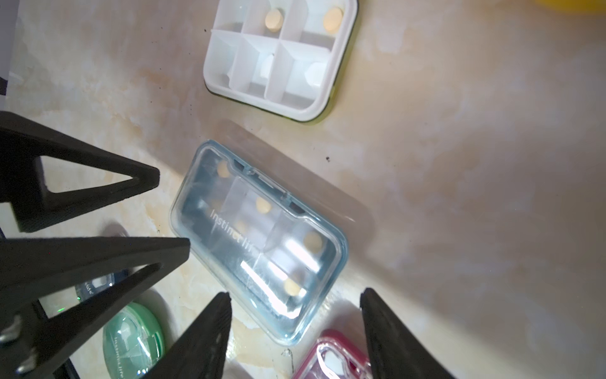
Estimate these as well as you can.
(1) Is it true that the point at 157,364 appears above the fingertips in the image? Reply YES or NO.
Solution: NO
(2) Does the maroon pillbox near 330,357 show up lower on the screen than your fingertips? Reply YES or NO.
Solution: YES
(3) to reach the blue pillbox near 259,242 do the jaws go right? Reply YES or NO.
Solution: NO
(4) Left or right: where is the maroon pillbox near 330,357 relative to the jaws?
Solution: right
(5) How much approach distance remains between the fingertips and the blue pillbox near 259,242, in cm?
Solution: 5 centimeters
